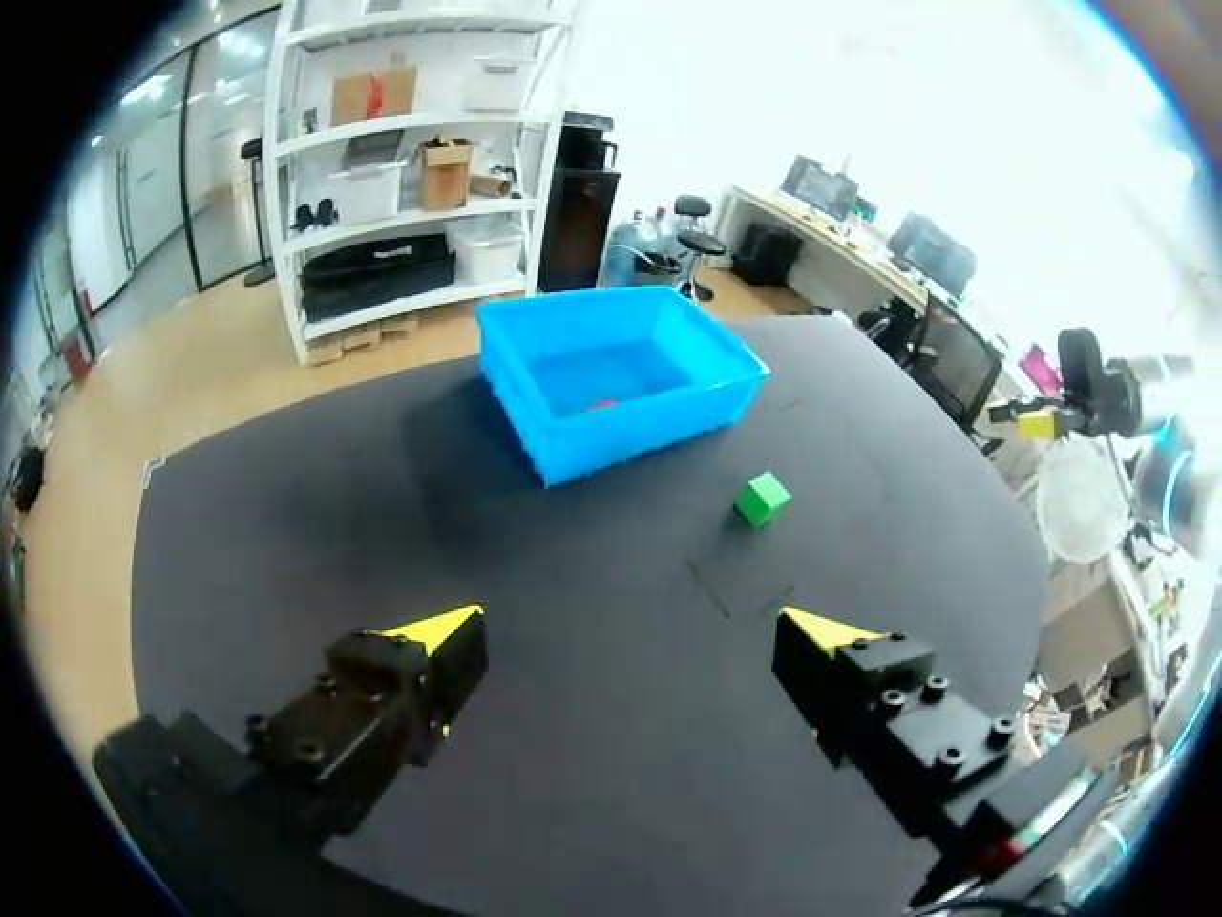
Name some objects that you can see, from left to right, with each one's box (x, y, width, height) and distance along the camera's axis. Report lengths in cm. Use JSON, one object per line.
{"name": "white metal shelf", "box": [283, 197, 252, 57], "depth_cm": 124.7}
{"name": "white metal shelf", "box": [302, 273, 225, 69], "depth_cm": 154.3}
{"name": "white plastic bin", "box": [302, 162, 105, 63], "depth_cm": 93.0}
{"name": "black bag", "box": [302, 233, 152, 88], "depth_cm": 124.6}
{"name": "cardboard box", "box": [306, 334, 38, 33], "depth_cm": 128.6}
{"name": "cardboard box", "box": [416, 138, 56, 72], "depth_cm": 101.4}
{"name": "white plastic bin", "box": [447, 220, 78, 65], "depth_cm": 149.8}
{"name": "blue plastic bin", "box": [477, 287, 292, 200], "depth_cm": 38.8}
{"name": "black stool", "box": [674, 195, 53, 107], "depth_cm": 202.8}
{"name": "wooden desk", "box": [716, 185, 212, 126], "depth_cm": 184.5}
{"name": "green cube", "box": [735, 472, 57, 55], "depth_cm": 30.8}
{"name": "computer monitor", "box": [781, 157, 78, 65], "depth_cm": 206.1}
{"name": "computer monitor", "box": [888, 214, 88, 82], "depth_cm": 178.2}
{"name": "computer monitor", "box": [909, 296, 93, 134], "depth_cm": 129.5}

